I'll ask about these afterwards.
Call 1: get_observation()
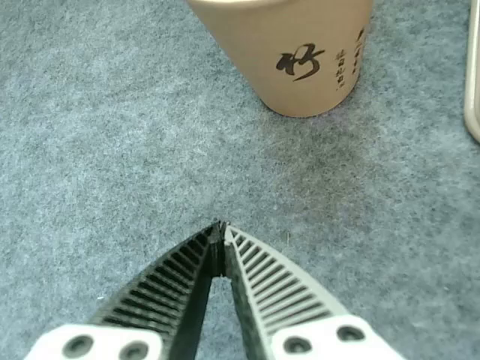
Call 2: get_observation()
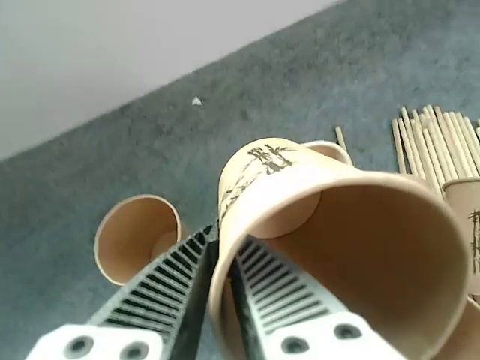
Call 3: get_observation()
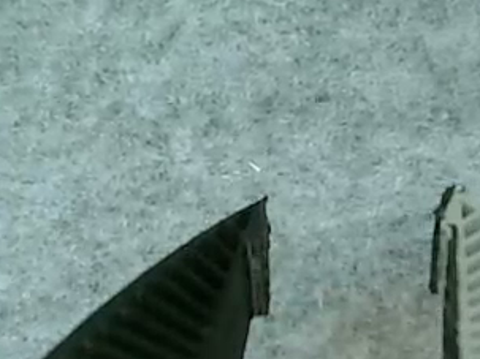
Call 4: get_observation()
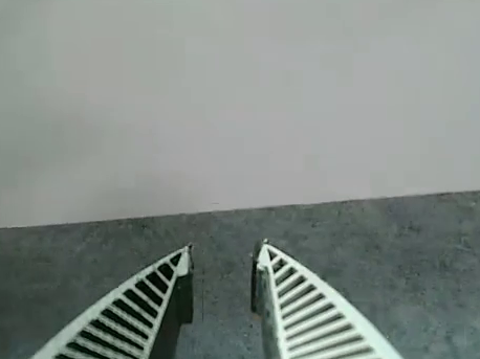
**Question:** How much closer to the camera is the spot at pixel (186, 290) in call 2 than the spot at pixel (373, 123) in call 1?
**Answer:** 2 inches

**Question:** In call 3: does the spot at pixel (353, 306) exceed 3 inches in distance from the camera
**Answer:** yes

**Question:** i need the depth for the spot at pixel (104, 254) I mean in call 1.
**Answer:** 7 inches

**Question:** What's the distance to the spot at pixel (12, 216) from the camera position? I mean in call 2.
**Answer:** 17 inches

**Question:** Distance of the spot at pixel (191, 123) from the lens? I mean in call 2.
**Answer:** 17 inches

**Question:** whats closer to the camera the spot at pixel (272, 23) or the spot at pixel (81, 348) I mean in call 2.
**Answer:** the spot at pixel (81, 348)

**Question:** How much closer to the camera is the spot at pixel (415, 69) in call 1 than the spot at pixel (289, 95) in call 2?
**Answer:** 10 inches

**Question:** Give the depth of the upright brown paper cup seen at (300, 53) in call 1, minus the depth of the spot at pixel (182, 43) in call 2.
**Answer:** -12 inches

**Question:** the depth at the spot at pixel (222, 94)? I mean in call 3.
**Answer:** 6 inches

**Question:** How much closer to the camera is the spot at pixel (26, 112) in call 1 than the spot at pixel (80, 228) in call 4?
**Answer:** 8 inches

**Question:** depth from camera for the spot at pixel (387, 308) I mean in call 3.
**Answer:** 7 inches

